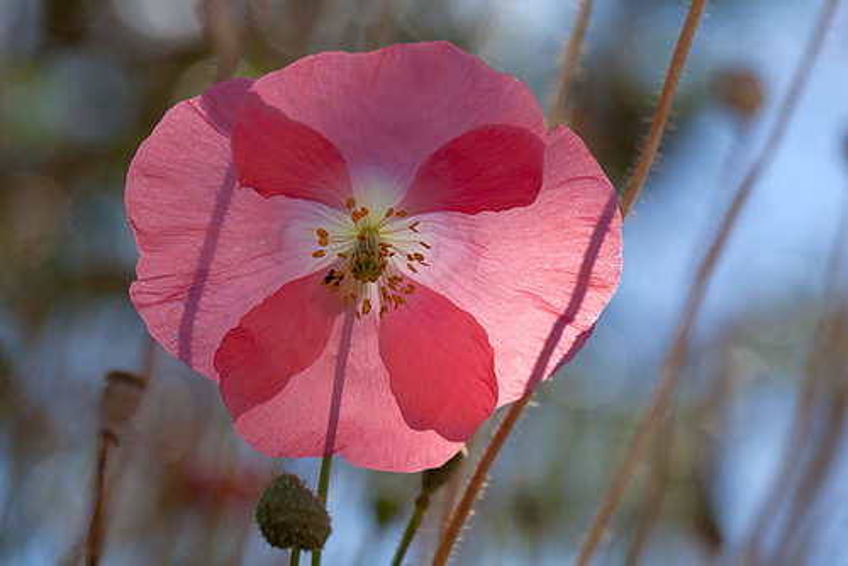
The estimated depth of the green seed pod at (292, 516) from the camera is 7.0 inches.
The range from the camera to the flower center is 8.3 inches.
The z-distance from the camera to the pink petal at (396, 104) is 7.4 inches.
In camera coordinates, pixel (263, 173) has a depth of 7.5 inches.
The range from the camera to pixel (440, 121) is 7.5 inches.
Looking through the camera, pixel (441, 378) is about 7.8 inches away.
